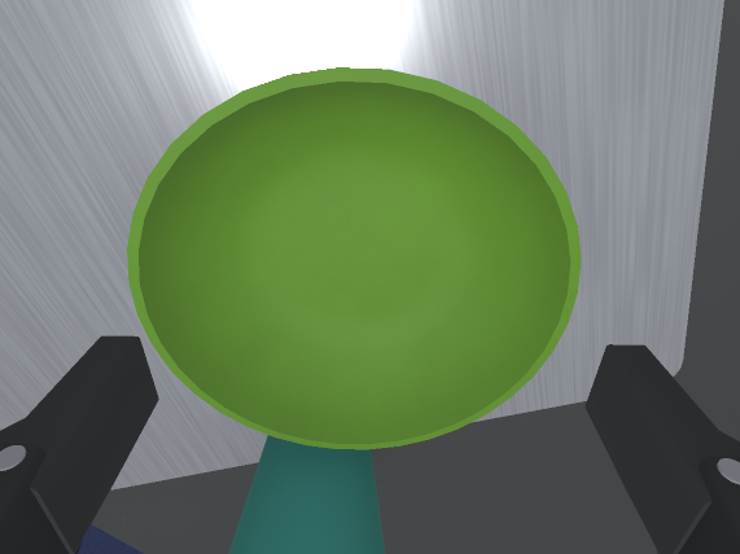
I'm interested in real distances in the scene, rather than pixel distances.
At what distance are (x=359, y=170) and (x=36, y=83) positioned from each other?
98 mm

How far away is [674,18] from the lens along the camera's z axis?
129 mm

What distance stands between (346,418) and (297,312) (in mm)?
44

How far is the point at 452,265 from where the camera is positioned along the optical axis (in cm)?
16.6

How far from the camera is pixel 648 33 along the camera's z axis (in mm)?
131

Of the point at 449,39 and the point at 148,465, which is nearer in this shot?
the point at 449,39

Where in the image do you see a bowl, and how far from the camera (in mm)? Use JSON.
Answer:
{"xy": [354, 258], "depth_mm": 164}

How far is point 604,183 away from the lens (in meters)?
0.155

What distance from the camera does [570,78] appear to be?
137 mm

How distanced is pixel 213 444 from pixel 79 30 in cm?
17.5

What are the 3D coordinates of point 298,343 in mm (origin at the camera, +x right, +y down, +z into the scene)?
(-27, 25, 178)

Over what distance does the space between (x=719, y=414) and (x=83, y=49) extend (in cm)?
29.1

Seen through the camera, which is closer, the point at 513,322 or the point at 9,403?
the point at 513,322

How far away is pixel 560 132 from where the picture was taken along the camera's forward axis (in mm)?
145

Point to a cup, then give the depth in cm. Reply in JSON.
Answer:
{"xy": [310, 514], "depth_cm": 15.9}

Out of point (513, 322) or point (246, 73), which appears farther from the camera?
point (513, 322)

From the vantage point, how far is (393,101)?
118 mm

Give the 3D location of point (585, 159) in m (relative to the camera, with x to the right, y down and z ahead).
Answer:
(0.071, -0.038, 0.150)

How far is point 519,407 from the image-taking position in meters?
0.211
